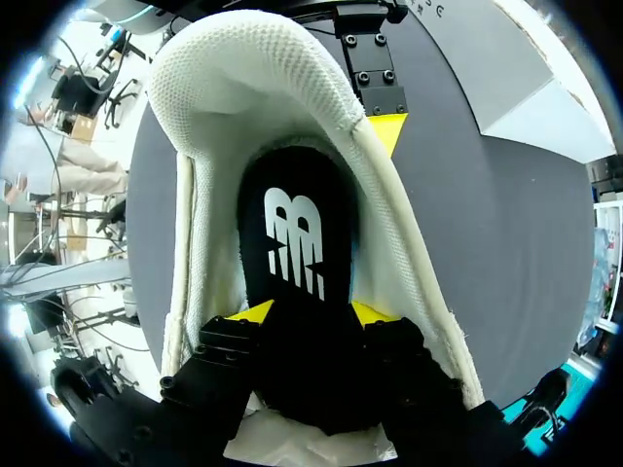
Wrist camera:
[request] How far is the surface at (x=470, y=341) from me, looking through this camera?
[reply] 11.5 centimetres
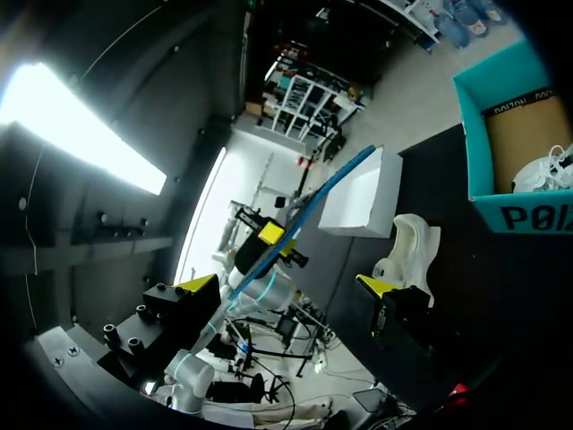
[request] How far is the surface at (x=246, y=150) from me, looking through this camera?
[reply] 508.6 centimetres
